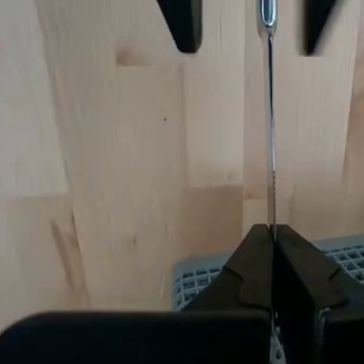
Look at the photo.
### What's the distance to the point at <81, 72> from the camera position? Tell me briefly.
The point at <81, 72> sits about 25.5 centimeters away.

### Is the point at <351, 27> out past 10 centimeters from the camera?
Yes.

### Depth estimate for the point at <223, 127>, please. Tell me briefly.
It's about 27.5 centimeters away.

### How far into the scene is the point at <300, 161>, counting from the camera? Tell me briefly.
Somewhere near 28.9 centimeters.

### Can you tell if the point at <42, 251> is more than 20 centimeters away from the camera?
Yes.

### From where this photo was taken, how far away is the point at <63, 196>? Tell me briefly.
Depth: 28.8 centimeters.

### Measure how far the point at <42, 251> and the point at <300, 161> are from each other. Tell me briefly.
approx 22.8 centimeters

